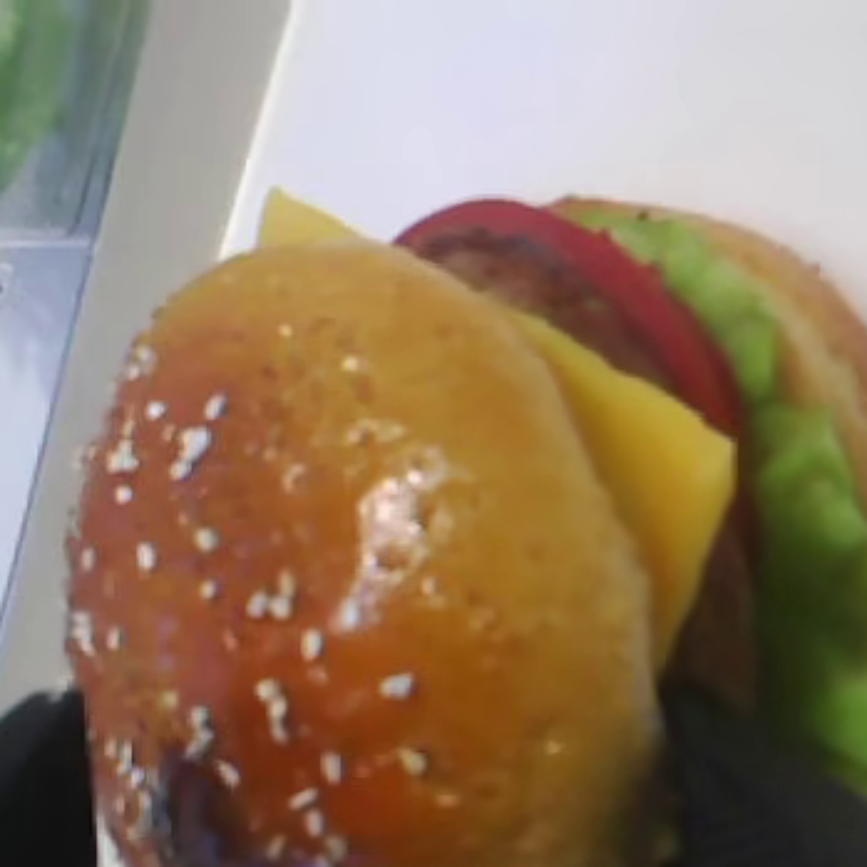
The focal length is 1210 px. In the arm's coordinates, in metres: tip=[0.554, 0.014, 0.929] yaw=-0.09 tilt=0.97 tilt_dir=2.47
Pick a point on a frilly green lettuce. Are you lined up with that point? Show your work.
Frilly green lettuce: at (845, 624)
Going straight down, the gripper lands at: (361, 821)
Error right in the image ≈ 0.028 m
Error up in the image ≈ 0.020 m
Image right, in the arm's axes = (cos(yaw), sin(yaw)) = (cos(-0.09), sin(-0.09)) = (0.996, -0.090)
Image up, in the arm's axes = (-sin(yaw), cos(yaw)) = (0.090, 0.996)
Move = error right × image right + error up × image up = 0.028 × (0.996, -0.090) + 0.020 × (0.090, 0.996) = (0.030, 0.017) m
New position = tip + move = (0.554, 0.014) + (0.030, 0.017) = (0.584, 0.031) m
Distance to move = √(0.030² + 0.017²) = 0.034 m
Lined up (within 0.02 m)? 0.034 ≥ 0.02, so no
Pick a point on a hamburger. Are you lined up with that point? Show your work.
Hamburger: at (373, 674)
Going straight down, the gripper lands at: (361, 821)
Error right in the image ≈ 0.025 m
Error up in the image ≈ 0.015 m
Image right, in the arm's axes = (cos(yaw), sin(yaw)) = (cos(-0.09), sin(-0.09)) = (0.996, -0.090)
Image up, in the arm's axes = (-sin(yaw), cos(yaw)) = (0.090, 0.996)
Move = error right × image right + error up × image up = 0.025 × (0.996, -0.090) + 0.015 × (0.090, 0.996) = (0.026, 0.013) m
New position = tip + move = (0.554, 0.014) + (0.026, 0.013) = (0.580, 0.027) m
Distance to move = √(0.026² + 0.013²) = 0.029 m
Lined up (within 0.02 m)? 0.029 ≥ 0.02, so no
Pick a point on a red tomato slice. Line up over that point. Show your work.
Red tomato slice: at (597, 276)
Going straight down, the gripper lands at: (361, 821)
Error right in the image ≈ 0.015 m
Error up in the image ≈ 0.057 m
Image right, in the arm's axes = (cos(yaw), sin(yaw)) = (cos(-0.09), sin(-0.09)) = (0.996, -0.090)
Image up, in the arm's axes = (-sin(yaw), cos(yaw)) = (0.090, 0.996)
Move = error right × image right + error up × image up = 0.015 × (0.996, -0.090) + 0.057 × (0.090, 0.996) = (0.020, 0.055) m
New position = tip + move = (0.554, 0.014) + (0.020, 0.055) = (0.574, 0.069) m
Distance to move = √(0.020² + 0.055²) = 0.059 m
Lined up already (within 0.02 m)? 0.059 ≥ 0.02, so no
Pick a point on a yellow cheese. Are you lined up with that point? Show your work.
Yellow cheese: at (647, 475)
Going straight down, the gripper lands at: (361, 821)
Error right in the image ≈ 0.030 m
Error up in the image ≈ 0.032 m
Image right, in the arm's axes = (cos(yaw), sin(yaw)) = (cos(-0.09), sin(-0.09)) = (0.996, -0.090)
Image up, in the arm's axes = (-sin(yaw), cos(yaw)) = (0.090, 0.996)
Move = error right × image right + error up × image up = 0.030 × (0.996, -0.090) + 0.032 × (0.090, 0.996) = (0.033, 0.029) m
New position = tip + move = (0.554, 0.014) + (0.033, 0.029) = (0.587, 0.043) m
Distance to move = √(0.033² + 0.029²) = 0.044 m
Lined up (within 0.02 m)? 0.044 ≥ 0.02, so no
